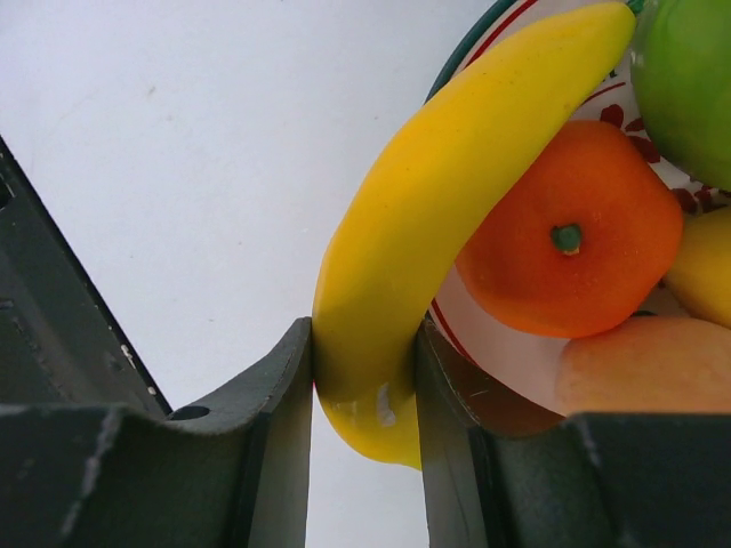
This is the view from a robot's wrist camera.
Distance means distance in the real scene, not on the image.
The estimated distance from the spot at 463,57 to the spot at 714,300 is 12 centimeters.
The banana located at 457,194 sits 12 centimeters from the camera.
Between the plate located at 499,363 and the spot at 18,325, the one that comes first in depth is the plate located at 499,363.
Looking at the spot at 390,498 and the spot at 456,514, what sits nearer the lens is the spot at 456,514.
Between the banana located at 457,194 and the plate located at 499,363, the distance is 10 centimeters.
